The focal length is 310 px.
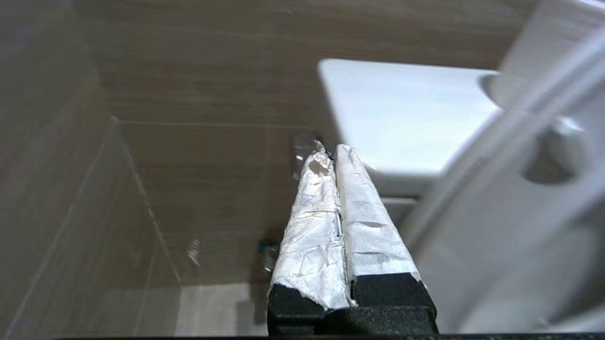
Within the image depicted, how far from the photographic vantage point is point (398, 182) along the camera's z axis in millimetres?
246

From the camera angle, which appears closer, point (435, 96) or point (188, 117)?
point (435, 96)

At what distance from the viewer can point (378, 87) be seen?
0.33 metres

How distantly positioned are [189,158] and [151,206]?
141 millimetres

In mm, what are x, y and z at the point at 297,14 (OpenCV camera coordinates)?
(-9, -201, 381)

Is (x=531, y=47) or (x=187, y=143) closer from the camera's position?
(x=531, y=47)

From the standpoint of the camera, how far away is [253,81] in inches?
17.08

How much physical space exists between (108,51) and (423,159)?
1.256ft

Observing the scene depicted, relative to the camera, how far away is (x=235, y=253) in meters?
0.73

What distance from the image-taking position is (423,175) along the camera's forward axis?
246mm

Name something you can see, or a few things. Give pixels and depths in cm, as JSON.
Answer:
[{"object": "tank", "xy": [406, 118], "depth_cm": 29.0}]

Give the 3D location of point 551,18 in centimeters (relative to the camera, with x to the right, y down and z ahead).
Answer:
(21.5, -13.6, 26.3)

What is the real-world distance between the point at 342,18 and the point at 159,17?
22.4 cm

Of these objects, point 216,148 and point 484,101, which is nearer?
point 484,101

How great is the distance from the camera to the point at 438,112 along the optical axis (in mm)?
307

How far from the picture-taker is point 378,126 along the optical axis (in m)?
0.28

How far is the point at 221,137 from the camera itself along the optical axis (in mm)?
491

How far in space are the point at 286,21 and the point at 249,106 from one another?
0.437 ft
